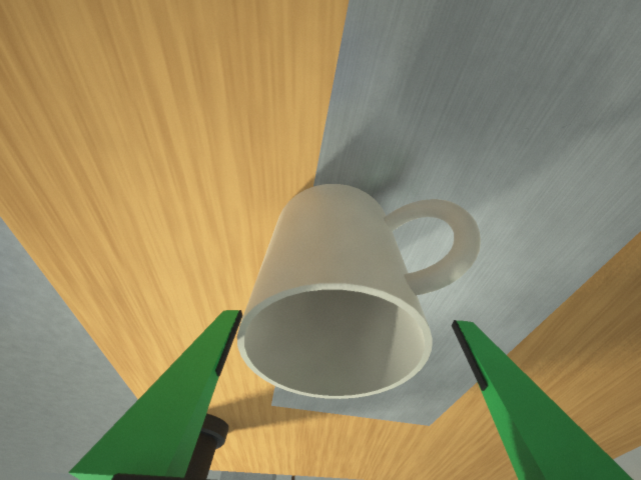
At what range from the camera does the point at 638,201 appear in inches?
6.39

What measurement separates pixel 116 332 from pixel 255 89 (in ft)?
0.929

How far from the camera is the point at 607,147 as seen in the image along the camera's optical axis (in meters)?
0.145

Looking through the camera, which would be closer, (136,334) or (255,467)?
(136,334)

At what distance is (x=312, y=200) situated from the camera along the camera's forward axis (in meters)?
0.146

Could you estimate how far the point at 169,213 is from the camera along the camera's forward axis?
0.592 feet

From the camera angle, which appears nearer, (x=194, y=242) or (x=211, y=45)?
(x=211, y=45)

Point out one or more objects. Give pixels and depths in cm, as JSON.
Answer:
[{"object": "mug", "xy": [346, 323], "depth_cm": 16.6}]

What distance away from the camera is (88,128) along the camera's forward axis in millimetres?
150

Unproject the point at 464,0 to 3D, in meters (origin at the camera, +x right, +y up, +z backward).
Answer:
(0.065, 0.108, -0.113)

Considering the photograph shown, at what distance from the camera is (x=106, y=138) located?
0.501 ft

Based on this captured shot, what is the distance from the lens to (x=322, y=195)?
14.9 cm

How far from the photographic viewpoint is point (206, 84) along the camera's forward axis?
13.5 centimetres

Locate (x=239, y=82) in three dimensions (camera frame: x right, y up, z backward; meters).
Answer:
(-0.043, 0.084, -0.134)

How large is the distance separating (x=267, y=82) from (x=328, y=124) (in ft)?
0.125

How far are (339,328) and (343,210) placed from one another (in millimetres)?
81

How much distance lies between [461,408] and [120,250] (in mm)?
426

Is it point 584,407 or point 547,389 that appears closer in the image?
point 547,389
